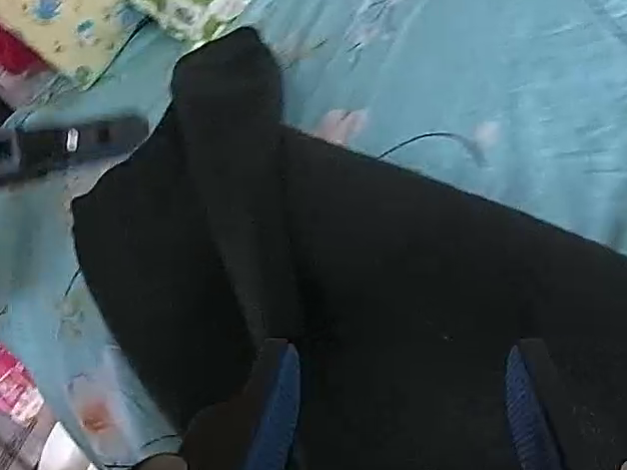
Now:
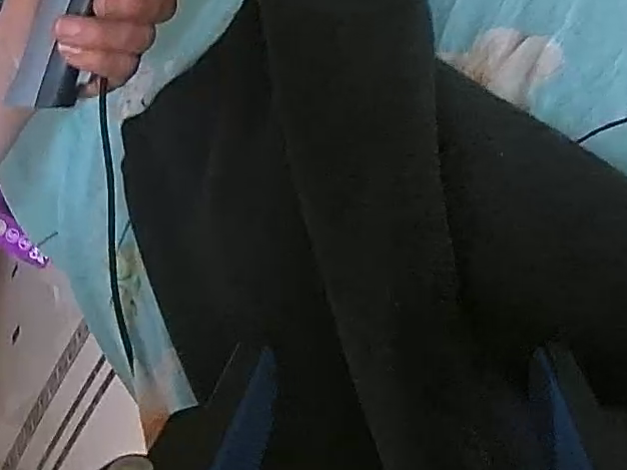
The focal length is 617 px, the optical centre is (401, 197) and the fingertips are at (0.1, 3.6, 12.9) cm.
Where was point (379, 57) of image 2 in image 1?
[247, 122]
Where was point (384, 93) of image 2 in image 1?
[249, 146]
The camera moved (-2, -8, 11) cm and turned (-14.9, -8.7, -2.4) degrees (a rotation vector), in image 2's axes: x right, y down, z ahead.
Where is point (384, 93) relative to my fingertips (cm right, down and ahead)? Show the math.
Match in image 1: (249, 146)
Lens distortion: small
With the camera's turn undone = (249, 146) rotated by (14.9, 8.7, 2.4) degrees = (346, -24)
Shift in y = -24 − 93 = -117 px
Pixels from centre = -24 − 197 = -221 px
Depth = (focal length × move down − pixels from centre × move ahead) / shift = (617 × (-8) − (-221) × 11) / (-117) = (-4936 − (-2431)) / (-117) = -2505 / (-117) = 21.4 cm
Right of the camera = (x − centre x) × depth / focal length = (384 − 401) × 21.4 / 617 = -0.6 cm
Down from the camera = (y − centre y) × depth / focal length = (93 − 197) × 21.4 / 617 = -3.6 cm
From the fingertips = (right, down, depth) − fingertips = (-0.6, -3.6, 21.4) − (0.1, 3.6, 12.9) = (-0.7, -7.2, 8.5) cm
Between the fingers? no
